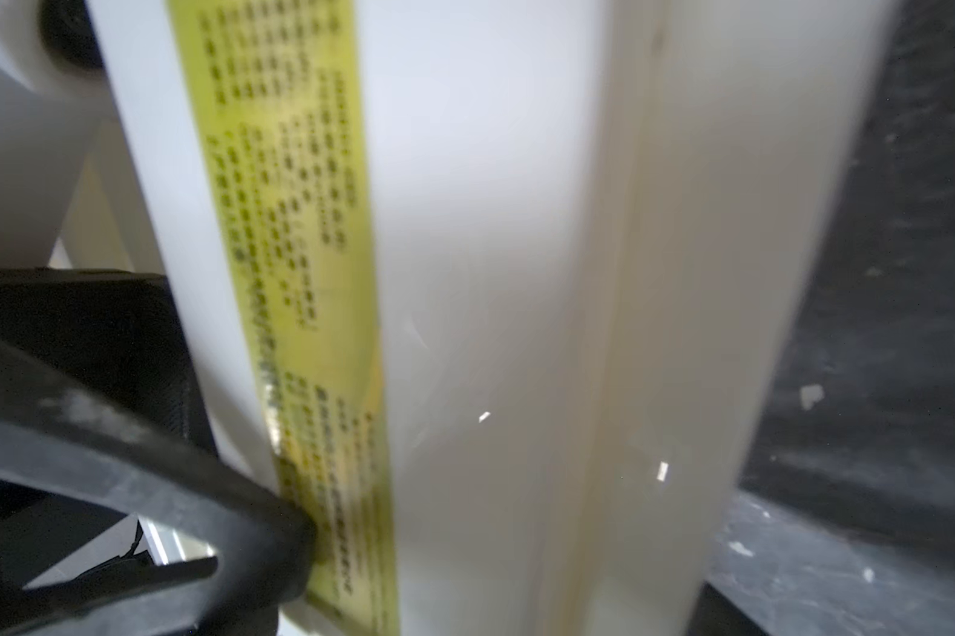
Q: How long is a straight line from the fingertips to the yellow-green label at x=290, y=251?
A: Close to 8.1 cm.
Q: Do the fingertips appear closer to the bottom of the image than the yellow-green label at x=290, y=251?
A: Yes.
